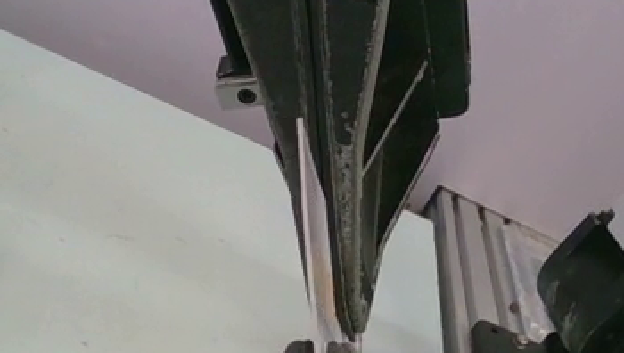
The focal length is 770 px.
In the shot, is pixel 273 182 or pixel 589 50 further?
pixel 589 50

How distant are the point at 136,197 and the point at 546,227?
1.445 feet

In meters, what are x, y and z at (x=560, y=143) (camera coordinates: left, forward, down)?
(-0.238, 0.736, -0.031)

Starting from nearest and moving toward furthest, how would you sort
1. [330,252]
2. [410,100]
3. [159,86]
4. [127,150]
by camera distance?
[330,252]
[410,100]
[127,150]
[159,86]

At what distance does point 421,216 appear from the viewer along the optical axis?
757 millimetres

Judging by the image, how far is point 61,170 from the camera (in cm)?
51.9

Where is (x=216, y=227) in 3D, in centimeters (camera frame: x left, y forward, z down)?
(6.7, 54.1, 3.7)

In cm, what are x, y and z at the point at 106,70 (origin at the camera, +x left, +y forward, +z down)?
(19.1, 73.0, -9.7)

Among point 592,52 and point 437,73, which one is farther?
point 592,52

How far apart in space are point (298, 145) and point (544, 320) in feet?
1.631

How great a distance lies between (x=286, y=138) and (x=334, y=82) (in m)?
0.017

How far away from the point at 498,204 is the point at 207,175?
1.055 ft

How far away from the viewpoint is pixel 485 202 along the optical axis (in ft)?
2.530

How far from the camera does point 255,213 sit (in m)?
0.578

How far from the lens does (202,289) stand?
0.475 meters

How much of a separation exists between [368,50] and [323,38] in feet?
0.036

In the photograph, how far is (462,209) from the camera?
29.38 inches

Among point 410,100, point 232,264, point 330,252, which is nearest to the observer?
point 330,252

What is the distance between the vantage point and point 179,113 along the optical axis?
660mm

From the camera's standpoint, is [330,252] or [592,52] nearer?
[330,252]

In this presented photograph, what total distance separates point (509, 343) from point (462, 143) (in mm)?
242

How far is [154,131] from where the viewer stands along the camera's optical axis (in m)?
0.615

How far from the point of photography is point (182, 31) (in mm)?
711
